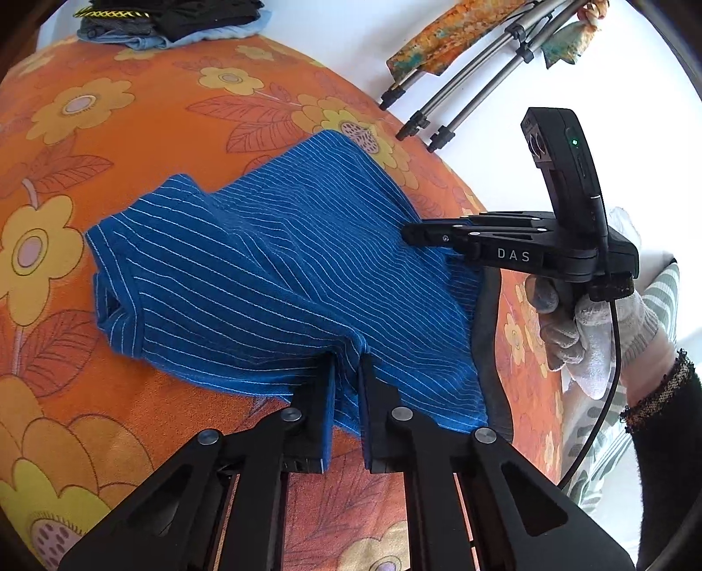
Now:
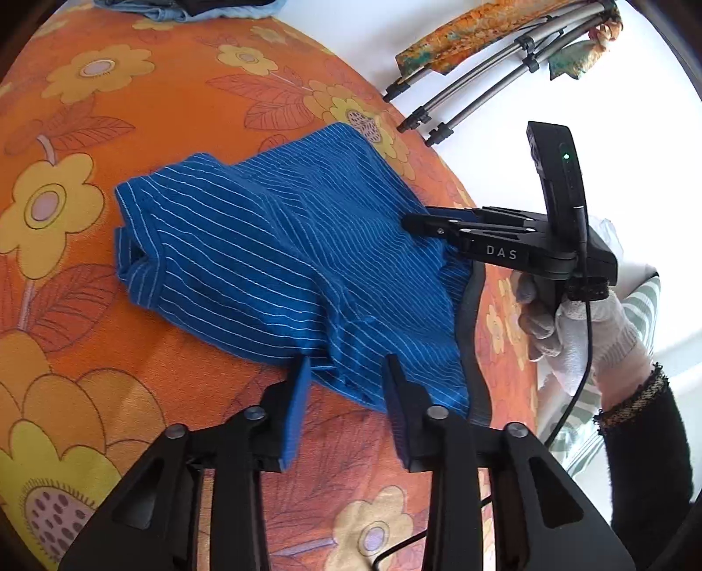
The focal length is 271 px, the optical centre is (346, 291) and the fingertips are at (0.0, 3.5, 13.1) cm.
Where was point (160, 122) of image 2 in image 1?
[139, 155]
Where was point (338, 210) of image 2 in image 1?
[328, 233]
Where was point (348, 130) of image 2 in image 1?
[335, 139]
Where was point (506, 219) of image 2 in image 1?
[511, 221]
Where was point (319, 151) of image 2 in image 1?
[304, 167]
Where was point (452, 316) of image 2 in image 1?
[466, 329]
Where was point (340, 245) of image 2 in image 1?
[333, 273]
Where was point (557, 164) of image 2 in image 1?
[566, 152]
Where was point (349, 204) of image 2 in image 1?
[340, 223]
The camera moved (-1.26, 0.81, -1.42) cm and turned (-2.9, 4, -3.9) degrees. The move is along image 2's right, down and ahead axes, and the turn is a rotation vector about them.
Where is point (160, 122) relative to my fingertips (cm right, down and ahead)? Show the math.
In image 1: (139, 155)
Lens distortion: too large to triangulate
Estimated depth: about 11.3 cm
Right of the camera: about -11.5 cm
Down from the camera: about -10.5 cm
From the fingertips = (right, down, depth) - fingertips = (-11.5, -10.5, 11.3) - (0.0, 3.5, 13.1) = (-11.5, -14.0, -1.8) cm
Between the fingers? no
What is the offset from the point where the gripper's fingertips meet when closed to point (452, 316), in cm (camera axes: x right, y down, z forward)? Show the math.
In image 1: (466, 329)
Lens distortion: too large to triangulate
Estimated depth: about 22.1 cm
Right of the camera: about 9.2 cm
Down from the camera: about 2.1 cm
From the fingertips = (right, down, depth) - fingertips = (9.2, 2.1, 22.1) - (0.0, 3.5, 13.1) = (9.2, -1.4, 9.0) cm
Between the fingers? no
